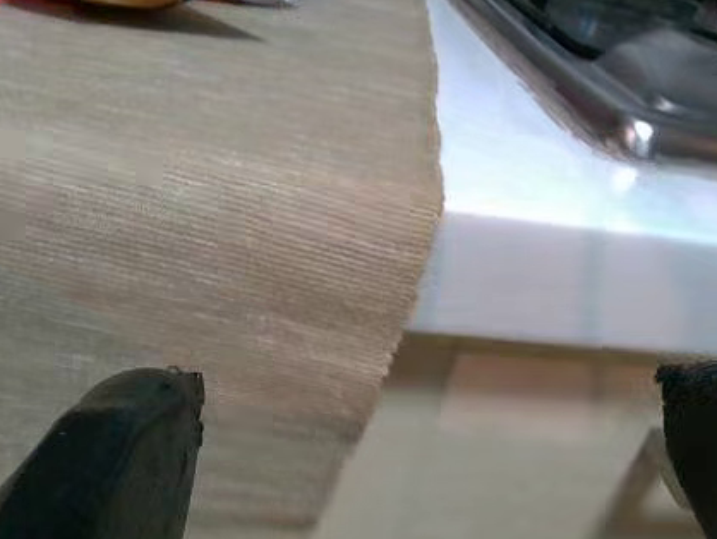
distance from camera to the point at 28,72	177 mm
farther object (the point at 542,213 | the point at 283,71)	The point at 283,71
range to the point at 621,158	205 mm
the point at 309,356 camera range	161 mm
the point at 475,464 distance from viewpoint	227 mm
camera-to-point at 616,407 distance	215 mm
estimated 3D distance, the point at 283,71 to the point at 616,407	147 mm
